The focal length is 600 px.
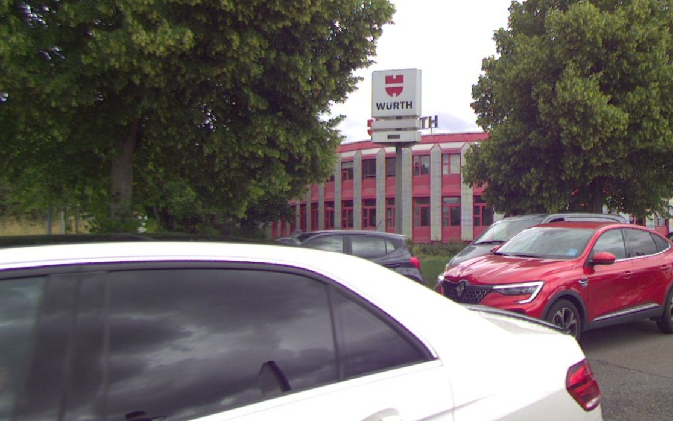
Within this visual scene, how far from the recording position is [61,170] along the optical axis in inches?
504

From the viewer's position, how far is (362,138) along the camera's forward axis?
44179mm

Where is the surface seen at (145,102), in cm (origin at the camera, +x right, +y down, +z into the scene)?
(-319, -177, 1078)

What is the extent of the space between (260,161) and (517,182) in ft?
30.9

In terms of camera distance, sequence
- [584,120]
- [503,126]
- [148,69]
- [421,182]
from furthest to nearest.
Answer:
1. [421,182]
2. [503,126]
3. [584,120]
4. [148,69]

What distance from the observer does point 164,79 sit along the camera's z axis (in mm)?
9806

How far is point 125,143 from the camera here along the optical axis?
12.8 meters

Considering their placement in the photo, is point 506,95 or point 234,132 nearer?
point 234,132

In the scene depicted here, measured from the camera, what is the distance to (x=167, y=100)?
10.9 m

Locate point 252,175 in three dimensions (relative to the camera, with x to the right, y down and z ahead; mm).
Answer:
(-1770, -723, 13428)

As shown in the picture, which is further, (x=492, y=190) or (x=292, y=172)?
(x=492, y=190)

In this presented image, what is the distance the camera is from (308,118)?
13.1 meters

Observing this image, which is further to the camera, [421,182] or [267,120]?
[421,182]

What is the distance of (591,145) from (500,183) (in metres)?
4.98

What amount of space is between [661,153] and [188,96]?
14.1 metres

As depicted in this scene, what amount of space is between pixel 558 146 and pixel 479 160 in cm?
280

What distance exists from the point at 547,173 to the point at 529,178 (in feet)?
1.95

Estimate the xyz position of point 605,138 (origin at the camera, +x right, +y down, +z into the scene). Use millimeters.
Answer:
(7741, -2014, 16327)

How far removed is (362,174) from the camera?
43.4m

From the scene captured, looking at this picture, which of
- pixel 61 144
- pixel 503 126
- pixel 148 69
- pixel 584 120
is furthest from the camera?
pixel 503 126

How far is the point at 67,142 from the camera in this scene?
12.7 meters

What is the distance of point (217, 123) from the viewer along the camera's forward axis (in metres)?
11.9

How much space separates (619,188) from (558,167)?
482 cm
